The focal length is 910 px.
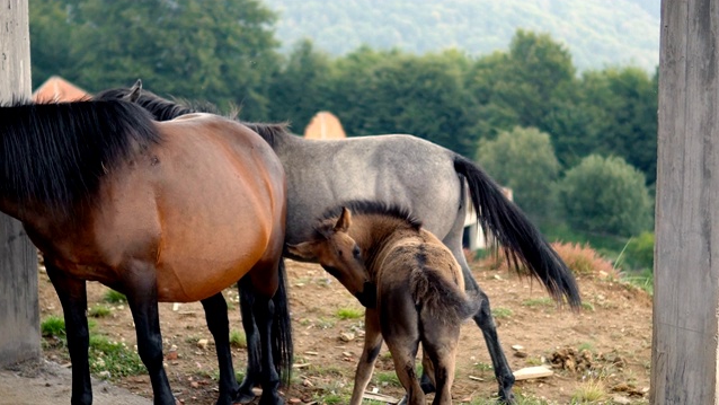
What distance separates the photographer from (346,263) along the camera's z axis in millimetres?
4594

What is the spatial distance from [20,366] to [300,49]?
51.2 meters

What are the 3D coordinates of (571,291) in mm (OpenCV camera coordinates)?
(1318, 552, 5629)

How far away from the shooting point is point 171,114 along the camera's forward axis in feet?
19.2

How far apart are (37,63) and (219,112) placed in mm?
44626

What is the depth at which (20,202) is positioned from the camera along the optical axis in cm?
385

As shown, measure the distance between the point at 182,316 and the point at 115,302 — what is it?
0.58m

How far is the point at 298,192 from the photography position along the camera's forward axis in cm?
580

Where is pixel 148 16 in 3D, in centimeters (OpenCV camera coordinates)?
(-1210, -1065, 5193)

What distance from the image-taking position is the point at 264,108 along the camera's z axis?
49028mm

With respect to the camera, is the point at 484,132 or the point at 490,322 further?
the point at 484,132

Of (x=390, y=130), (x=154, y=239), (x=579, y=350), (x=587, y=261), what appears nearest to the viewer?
(x=154, y=239)

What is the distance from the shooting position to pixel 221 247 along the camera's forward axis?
4.35m

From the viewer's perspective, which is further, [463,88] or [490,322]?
[463,88]

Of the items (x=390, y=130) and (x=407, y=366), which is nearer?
(x=407, y=366)

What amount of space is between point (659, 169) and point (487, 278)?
4.19 metres

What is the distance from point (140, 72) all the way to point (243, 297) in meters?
42.8

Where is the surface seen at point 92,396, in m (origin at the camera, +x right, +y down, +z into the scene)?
(-1.42, 1.03, 4.82)

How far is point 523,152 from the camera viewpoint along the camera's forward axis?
4153cm

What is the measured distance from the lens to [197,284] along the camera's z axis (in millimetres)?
4309

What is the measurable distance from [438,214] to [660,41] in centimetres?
187

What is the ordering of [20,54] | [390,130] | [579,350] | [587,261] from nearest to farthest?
[20,54]
[579,350]
[587,261]
[390,130]

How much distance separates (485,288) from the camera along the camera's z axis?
8032mm
